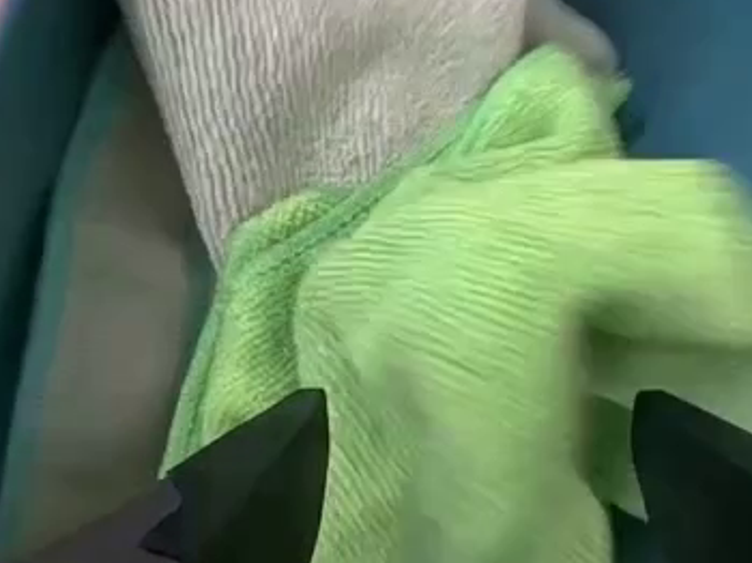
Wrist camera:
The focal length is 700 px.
**Tell me the horizontal and vertical moves to align the end effector with the green towel at (542,276).**
Correction is 0.4 inches right and 0.7 inches up.

**Moving forward 2 inches along where it's aimed, does the hand stay short of the green towel at (542,276)? True or false?**
false

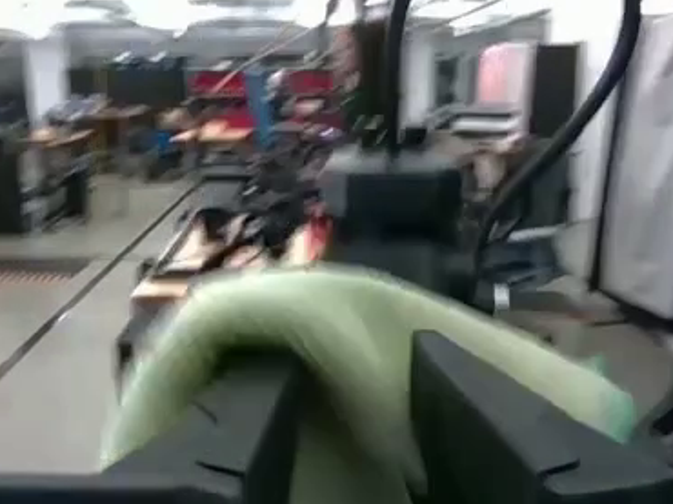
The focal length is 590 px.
**Tell me the horizontal and vertical moves to align the end effector with the green towel at (342,313).**
Correction is 0.2 inches left and 0.5 inches up.

